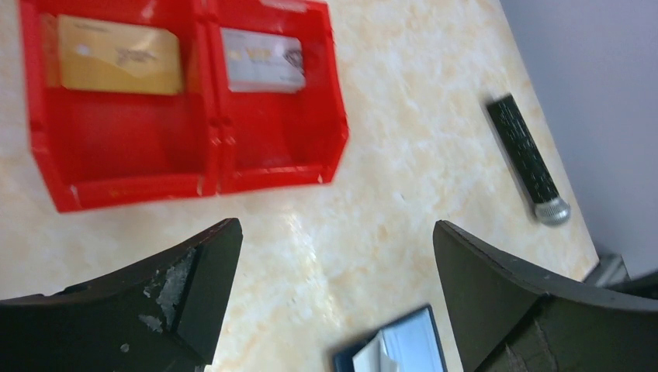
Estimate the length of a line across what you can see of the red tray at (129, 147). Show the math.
Actual size ≈ 24.1 cm
Edges: (28, 107), (337, 84)
Size in the image = √((337 − 28)² + (107 − 84)²) = 310 px
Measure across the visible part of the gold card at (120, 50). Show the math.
Actual size ≈ 6.3 cm
Edges: (118, 92), (122, 24)
Size in the image = √((122 − 118)² + (92 − 24)²) = 68 px
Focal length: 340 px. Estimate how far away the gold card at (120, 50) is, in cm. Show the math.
Distance from the camera = focal length × actual size / size in the image = 340 × 6.3 / 68 = 31.5 cm
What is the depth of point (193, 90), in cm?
30.3
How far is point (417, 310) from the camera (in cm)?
43.2
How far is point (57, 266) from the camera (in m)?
0.275
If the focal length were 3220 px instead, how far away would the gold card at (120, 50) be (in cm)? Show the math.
Distance from the camera = focal length × actual size / size in the image = 3220 × 6.3 / 68 = 298.3 cm
